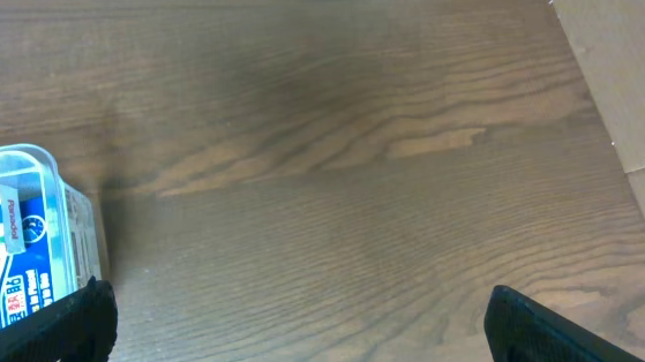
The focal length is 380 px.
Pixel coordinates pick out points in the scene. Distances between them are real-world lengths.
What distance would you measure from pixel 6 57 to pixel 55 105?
68 millimetres

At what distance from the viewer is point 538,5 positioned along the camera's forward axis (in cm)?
48.5

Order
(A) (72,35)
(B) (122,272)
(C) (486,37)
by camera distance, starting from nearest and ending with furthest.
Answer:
(B) (122,272)
(A) (72,35)
(C) (486,37)

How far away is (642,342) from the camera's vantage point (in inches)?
15.54

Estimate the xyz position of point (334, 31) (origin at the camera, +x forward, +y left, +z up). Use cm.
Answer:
(41.0, -1.2, 16.4)

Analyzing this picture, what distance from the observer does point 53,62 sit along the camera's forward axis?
336 mm

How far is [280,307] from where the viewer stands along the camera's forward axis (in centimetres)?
32.8

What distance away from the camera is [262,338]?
318mm

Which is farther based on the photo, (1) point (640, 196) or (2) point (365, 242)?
(1) point (640, 196)

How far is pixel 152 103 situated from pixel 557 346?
14.14 inches

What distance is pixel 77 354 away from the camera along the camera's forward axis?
0.261 feet

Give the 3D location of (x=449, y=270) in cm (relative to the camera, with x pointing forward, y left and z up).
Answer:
(37.0, -12.2, -8.6)

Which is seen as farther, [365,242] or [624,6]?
[624,6]

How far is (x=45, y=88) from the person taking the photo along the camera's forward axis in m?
0.329

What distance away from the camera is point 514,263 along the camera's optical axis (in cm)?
38.7

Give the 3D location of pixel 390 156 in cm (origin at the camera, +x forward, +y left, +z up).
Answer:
(38.7, -6.9, 2.5)

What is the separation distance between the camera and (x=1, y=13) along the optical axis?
0.336 metres

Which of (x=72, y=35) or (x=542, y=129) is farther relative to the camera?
(x=542, y=129)

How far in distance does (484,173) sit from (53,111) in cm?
42.8

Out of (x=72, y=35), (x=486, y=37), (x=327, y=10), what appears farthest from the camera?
(x=486, y=37)

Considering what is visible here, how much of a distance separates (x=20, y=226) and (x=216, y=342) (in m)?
0.176

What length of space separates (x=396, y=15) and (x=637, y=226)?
0.355 meters

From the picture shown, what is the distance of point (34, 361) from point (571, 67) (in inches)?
22.27
